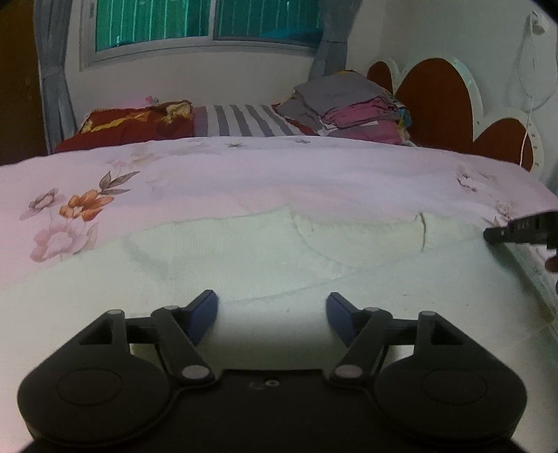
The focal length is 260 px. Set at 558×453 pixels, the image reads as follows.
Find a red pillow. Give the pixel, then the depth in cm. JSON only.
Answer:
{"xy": [133, 125], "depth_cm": 84.1}

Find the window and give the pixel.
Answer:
[209,20]

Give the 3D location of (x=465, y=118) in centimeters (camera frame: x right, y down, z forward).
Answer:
(90.5, -56.1, 88.3)

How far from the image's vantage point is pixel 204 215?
0.20 m

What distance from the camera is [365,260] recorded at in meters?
0.18

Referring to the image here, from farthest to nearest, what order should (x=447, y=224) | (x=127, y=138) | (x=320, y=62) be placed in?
(x=320, y=62)
(x=127, y=138)
(x=447, y=224)

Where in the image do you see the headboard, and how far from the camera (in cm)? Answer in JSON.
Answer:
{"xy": [436, 101], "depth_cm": 101.6}

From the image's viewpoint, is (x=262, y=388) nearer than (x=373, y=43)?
Yes

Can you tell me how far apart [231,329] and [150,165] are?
8.20 inches

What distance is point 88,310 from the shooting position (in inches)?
4.85

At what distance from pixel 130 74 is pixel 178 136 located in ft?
2.89

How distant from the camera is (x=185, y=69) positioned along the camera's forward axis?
1.27 metres

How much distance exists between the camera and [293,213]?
8.54 inches

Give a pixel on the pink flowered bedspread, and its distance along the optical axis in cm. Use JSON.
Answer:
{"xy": [244, 167], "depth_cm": 26.8}

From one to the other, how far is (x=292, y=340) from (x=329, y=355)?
2.2cm

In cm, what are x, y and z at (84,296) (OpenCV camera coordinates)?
(-12.1, 3.8, 12.9)

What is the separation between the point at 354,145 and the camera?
37.6 centimetres

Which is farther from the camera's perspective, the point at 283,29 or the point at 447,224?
the point at 283,29

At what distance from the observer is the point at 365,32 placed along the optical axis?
130.0 cm

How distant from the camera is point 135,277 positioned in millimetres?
148
